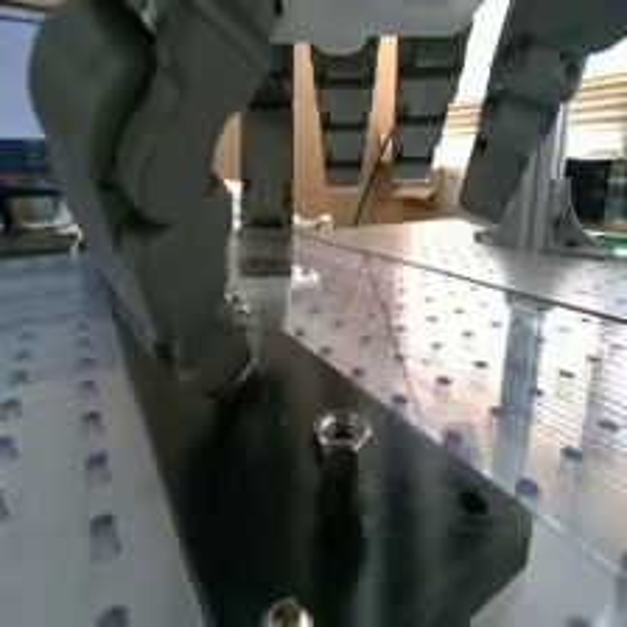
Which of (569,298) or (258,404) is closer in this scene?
(258,404)

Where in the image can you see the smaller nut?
(286, 614)

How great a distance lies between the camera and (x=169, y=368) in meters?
0.151

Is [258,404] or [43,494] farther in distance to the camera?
[258,404]

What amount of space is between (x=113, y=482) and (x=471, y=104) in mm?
3346

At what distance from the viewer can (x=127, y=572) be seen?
0.271 feet

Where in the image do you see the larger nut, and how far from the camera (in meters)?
(342, 429), 0.091 meters

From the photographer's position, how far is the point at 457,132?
3068mm

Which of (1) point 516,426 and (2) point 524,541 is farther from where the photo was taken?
(1) point 516,426

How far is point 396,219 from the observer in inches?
132.82

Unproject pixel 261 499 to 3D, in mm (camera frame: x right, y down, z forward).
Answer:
(-13, 33, 91)

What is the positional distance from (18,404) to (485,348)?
0.200 m

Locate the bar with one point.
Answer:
(407, 524)

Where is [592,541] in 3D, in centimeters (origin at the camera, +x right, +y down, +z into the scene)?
(6.4, 4.0, 8.9)

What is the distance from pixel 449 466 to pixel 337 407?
0.126 ft

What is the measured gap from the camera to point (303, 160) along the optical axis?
304.1 centimetres

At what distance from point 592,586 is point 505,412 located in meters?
0.061

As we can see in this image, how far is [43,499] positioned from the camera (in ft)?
0.330

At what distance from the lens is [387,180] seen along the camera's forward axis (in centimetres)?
341.8

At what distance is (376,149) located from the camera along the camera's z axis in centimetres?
349.5
